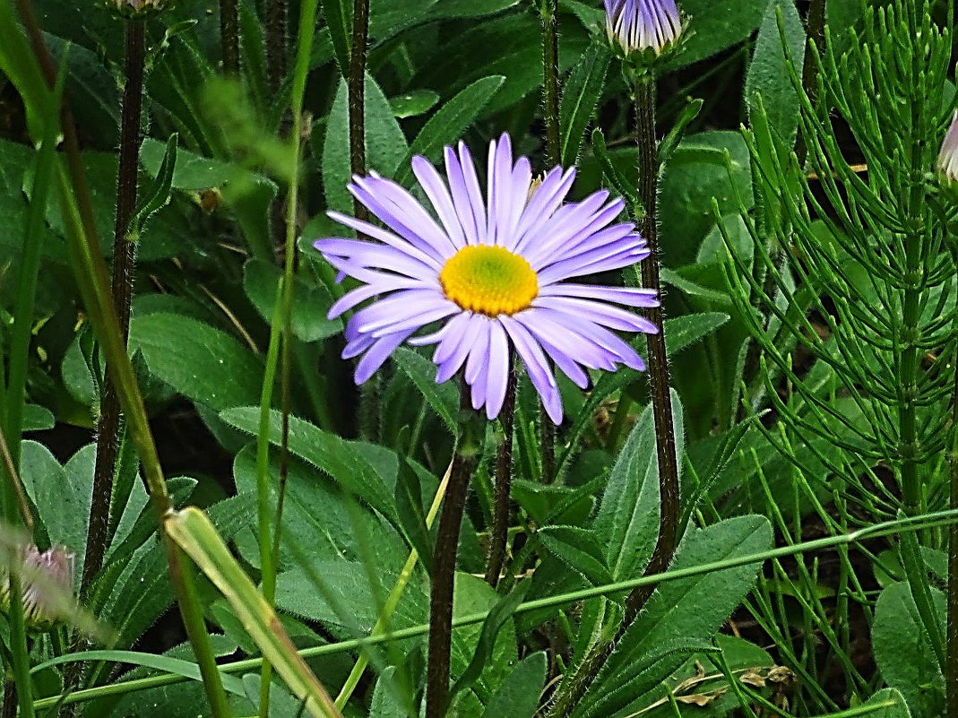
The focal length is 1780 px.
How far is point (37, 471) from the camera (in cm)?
31.7
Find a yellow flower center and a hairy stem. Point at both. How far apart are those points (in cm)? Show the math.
Yellow flower center: at (488, 280), depth ≈ 21.3 cm
Hairy stem: at (118, 298), depth ≈ 27.3 cm
Difference across the image ≈ 5.6 cm
Depth difference = 27.3 - 21.3 = 6.0 cm
Straight-line distance = √(difference across the image² + depth difference²) = √(5.6² + 6.0²) = 8.2 cm
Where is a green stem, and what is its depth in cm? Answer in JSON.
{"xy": [911, 413], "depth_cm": 28.2}
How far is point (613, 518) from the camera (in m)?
0.297
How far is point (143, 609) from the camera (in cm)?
30.0
